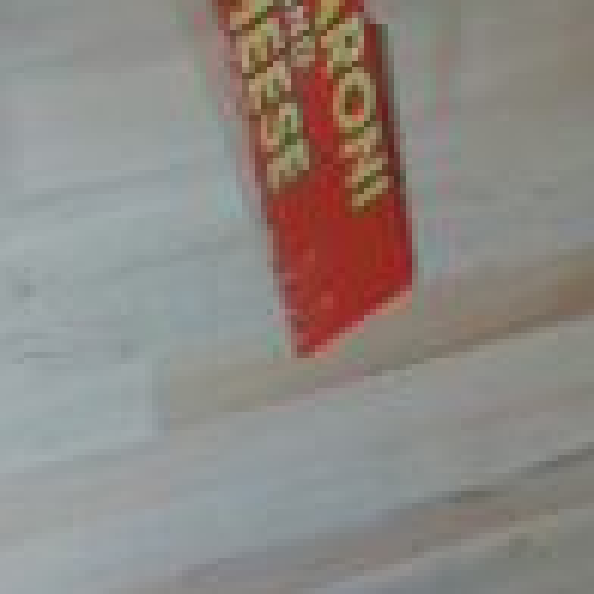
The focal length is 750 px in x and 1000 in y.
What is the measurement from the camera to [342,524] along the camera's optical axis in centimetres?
45.4

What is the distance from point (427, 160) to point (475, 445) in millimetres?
149

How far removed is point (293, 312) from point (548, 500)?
0.35 m

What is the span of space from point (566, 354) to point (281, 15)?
336 mm

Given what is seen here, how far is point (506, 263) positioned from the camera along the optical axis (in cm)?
42.0

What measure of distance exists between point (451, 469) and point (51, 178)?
0.27 meters

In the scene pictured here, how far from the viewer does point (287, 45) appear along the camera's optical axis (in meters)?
0.17

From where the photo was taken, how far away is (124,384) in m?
0.38

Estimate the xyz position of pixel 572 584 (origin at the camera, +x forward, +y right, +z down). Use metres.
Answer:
(0.533, 0.192, 0.151)

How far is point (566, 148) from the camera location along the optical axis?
0.41m

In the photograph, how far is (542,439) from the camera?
47.5 centimetres

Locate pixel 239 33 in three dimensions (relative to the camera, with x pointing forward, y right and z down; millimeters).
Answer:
(170, -13, -45)

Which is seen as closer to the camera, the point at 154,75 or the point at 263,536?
the point at 154,75

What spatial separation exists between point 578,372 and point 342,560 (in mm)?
167

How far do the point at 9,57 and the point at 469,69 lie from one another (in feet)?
0.70

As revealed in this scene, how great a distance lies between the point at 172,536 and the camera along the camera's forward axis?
421mm

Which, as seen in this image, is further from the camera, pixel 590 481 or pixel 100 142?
pixel 590 481

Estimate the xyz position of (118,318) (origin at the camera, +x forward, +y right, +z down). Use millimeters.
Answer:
(365, -88, 8)

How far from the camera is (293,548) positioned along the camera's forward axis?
0.45 meters

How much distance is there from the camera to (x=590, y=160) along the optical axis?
41.2cm

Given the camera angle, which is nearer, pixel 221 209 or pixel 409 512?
pixel 221 209
